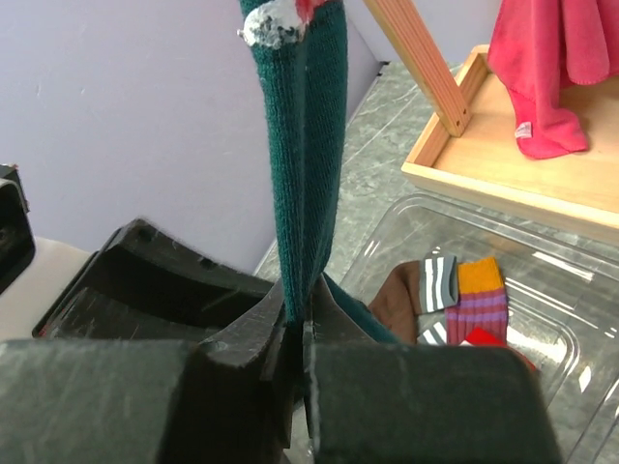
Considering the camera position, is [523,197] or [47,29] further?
[47,29]

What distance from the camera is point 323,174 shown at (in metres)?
0.095

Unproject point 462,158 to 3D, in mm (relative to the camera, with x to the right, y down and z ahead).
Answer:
(223, -111, 580)

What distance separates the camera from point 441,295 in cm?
49.4

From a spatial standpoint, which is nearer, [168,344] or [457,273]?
[168,344]

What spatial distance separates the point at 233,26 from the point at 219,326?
60.6 cm

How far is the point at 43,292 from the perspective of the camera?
16.2 cm

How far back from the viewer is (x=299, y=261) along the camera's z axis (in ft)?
0.305

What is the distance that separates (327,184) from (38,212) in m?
0.625

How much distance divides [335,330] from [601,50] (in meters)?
0.483

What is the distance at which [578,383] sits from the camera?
38.3cm

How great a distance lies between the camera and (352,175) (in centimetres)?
72.5

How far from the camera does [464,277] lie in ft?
1.611

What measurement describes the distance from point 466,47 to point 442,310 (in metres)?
0.458

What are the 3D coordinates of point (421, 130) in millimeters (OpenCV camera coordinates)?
(183, -176, 664)

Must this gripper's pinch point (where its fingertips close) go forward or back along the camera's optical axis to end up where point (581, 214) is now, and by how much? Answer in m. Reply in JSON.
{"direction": "forward", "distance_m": 0.251}

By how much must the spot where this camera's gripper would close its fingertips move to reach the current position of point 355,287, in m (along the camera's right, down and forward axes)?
(0.067, 0.073, 0.460)

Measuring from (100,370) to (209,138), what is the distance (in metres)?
0.692

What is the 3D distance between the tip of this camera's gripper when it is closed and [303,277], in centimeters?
5.4

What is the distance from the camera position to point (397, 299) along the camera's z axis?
1.691ft

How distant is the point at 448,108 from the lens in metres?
0.560

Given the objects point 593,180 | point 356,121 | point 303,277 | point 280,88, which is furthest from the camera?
point 356,121

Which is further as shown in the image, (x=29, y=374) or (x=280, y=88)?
(x=280, y=88)

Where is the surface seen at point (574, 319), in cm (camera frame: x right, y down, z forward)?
(28.0, 9.7, 40.8)

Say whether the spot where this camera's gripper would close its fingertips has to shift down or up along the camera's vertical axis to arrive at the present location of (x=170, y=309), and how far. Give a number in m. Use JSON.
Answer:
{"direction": "down", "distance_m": 0.021}

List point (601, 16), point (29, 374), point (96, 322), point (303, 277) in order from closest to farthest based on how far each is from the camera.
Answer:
point (29, 374) < point (303, 277) < point (96, 322) < point (601, 16)

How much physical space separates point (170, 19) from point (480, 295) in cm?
60.3
